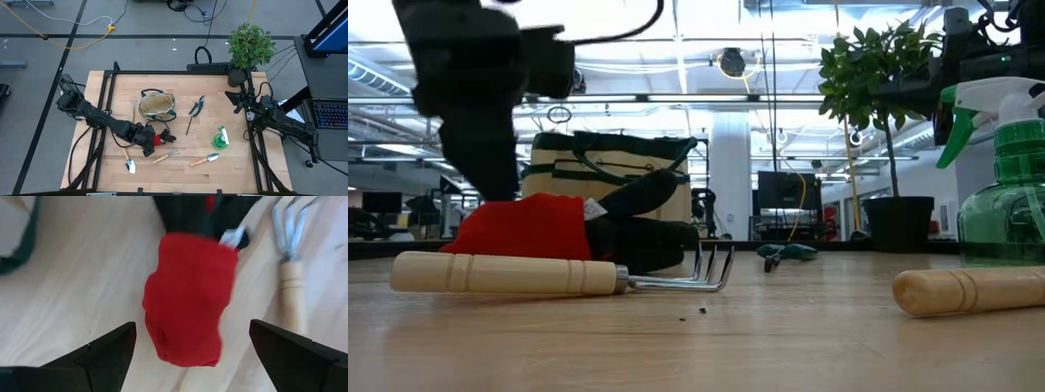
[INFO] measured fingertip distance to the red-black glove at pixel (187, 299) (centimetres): 1.7
